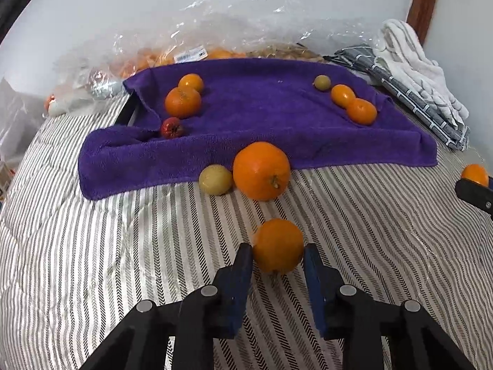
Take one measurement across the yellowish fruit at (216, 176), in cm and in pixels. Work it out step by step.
True size ≈ 2.3 cm
Edge pixels: (216, 164), (216, 195)
Apparent size = 195 − 164 = 31 px
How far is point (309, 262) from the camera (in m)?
0.102
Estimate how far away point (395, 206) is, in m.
0.180
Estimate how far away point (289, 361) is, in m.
0.094
